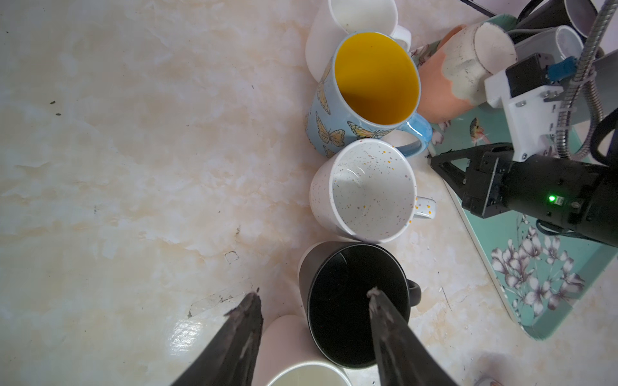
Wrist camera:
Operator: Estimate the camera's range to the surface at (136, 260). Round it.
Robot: 22 cm.
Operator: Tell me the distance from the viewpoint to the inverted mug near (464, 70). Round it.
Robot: 25 cm.
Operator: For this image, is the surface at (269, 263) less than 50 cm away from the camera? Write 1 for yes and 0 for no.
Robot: 1
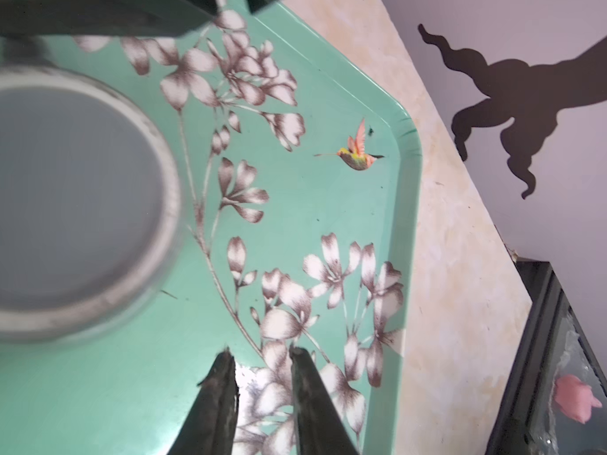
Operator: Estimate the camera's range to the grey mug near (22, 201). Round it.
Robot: 12 cm.
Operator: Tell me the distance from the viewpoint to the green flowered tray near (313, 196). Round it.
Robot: 23 cm.
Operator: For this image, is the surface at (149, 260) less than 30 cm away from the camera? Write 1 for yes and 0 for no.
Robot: 1
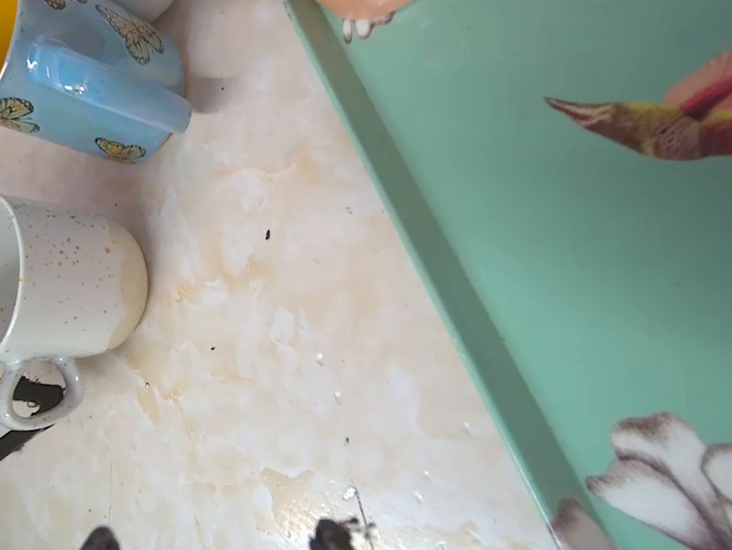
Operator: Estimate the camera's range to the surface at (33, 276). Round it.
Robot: 22 cm.
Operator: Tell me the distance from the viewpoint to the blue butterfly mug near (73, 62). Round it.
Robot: 20 cm.
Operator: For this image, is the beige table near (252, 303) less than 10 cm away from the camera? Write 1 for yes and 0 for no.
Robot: 0
